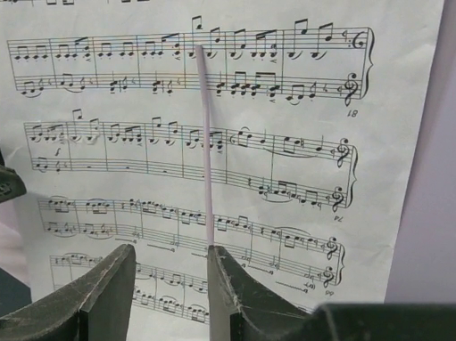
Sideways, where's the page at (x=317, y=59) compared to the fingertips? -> 0.055 metres right
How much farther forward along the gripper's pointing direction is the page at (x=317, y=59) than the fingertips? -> 0.055 metres
